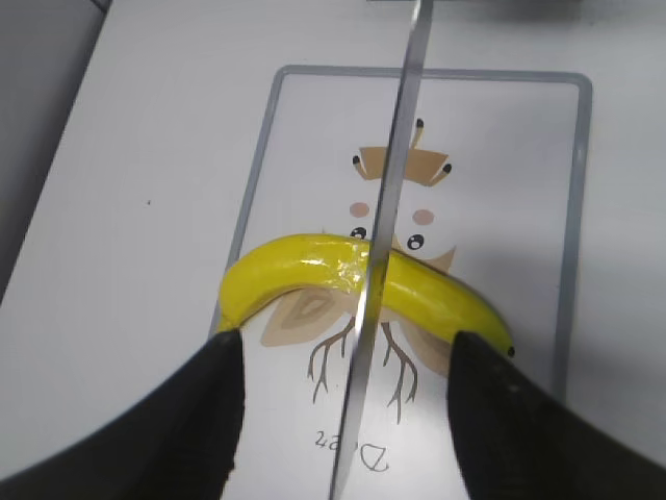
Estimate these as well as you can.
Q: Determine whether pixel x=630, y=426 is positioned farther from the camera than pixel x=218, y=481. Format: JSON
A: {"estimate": true}
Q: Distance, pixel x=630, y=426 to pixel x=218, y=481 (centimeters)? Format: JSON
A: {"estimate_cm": 25.0}
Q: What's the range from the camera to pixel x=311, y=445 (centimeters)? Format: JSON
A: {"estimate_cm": 31.1}
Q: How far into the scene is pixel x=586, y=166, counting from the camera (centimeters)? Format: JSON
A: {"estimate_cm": 31.0}
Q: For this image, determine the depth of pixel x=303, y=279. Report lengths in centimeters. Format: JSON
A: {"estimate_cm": 29.8}
